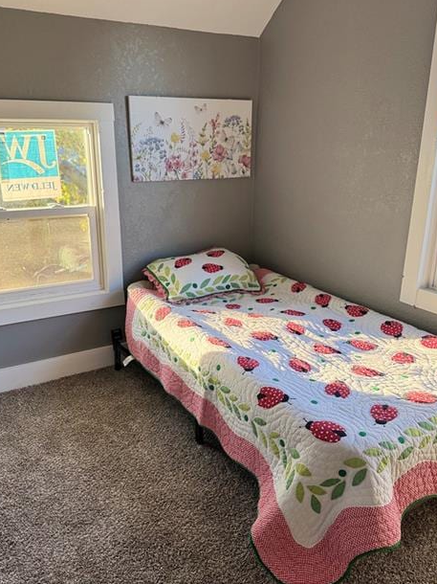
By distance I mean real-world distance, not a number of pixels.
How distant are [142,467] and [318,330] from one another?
102 centimetres

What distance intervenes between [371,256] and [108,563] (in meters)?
1.83

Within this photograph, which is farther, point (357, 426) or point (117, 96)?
point (117, 96)

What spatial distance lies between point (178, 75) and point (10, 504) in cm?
232

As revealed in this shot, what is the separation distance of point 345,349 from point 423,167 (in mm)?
893

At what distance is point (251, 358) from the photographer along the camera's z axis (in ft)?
6.91

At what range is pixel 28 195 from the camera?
2652 millimetres

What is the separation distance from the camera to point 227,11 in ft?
9.22

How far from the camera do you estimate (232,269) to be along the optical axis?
2.98 meters

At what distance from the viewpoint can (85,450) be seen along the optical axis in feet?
7.52

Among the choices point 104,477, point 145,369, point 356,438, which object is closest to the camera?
point 356,438

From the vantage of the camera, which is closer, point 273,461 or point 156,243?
point 273,461

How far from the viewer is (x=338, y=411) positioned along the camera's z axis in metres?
1.73

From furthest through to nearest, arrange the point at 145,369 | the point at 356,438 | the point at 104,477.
1. the point at 145,369
2. the point at 104,477
3. the point at 356,438

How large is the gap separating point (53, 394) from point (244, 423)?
130 centimetres

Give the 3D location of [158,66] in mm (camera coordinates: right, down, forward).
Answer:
(-332, -1245, 2811)

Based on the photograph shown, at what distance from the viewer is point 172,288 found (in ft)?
9.15

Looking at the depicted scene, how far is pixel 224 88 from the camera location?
306 cm

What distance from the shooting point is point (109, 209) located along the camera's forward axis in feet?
9.30

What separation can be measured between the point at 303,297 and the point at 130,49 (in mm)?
1626

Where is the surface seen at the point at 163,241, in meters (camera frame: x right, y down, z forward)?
(-0.33, -0.31, 3.09)

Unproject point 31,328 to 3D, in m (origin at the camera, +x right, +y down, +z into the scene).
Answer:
(-1.02, 0.20, 2.77)
